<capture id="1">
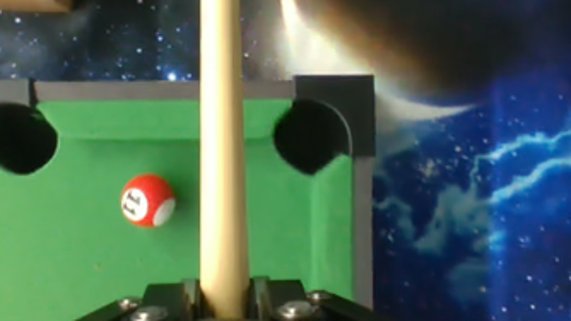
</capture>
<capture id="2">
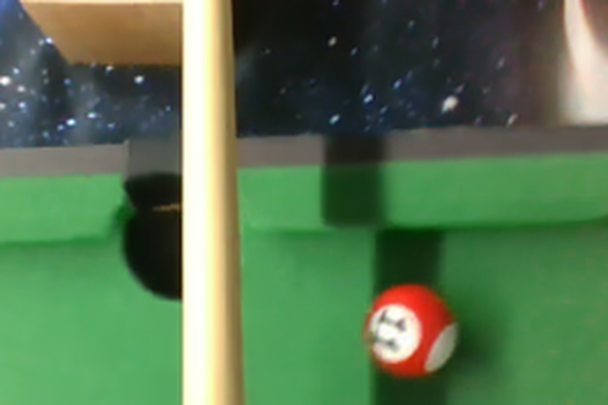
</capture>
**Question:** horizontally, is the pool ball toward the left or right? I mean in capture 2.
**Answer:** Right.

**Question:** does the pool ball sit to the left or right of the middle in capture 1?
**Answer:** Left.

